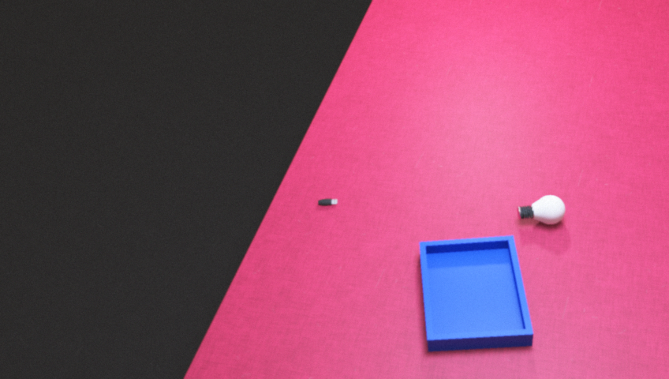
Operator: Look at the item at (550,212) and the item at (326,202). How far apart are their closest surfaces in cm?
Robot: 22.7
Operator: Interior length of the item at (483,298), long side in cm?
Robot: 12.4
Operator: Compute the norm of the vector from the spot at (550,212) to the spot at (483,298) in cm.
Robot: 14.0
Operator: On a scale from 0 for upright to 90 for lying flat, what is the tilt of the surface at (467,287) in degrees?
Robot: 90
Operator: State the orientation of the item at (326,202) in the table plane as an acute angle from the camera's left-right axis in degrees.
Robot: 4
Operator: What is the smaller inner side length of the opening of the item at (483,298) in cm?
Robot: 9.5
